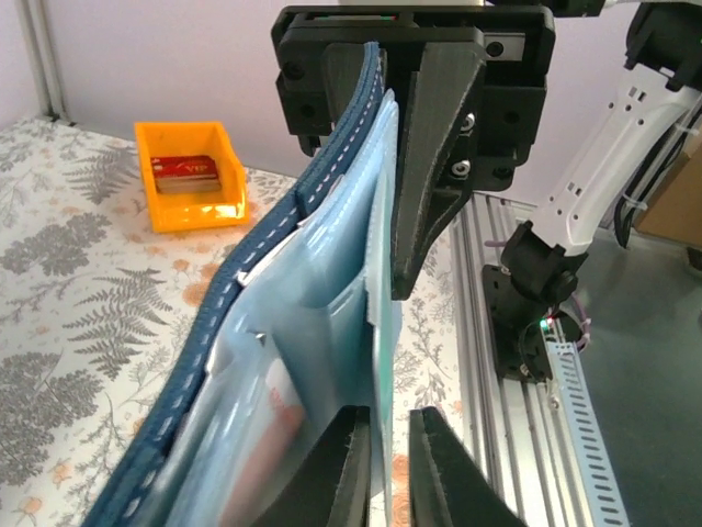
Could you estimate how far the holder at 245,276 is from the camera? 74mm
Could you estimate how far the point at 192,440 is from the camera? 66mm
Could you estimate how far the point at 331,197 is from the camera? 87mm
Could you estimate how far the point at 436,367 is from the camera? 555mm
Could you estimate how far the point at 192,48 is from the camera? 756mm
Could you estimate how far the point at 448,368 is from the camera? 558mm
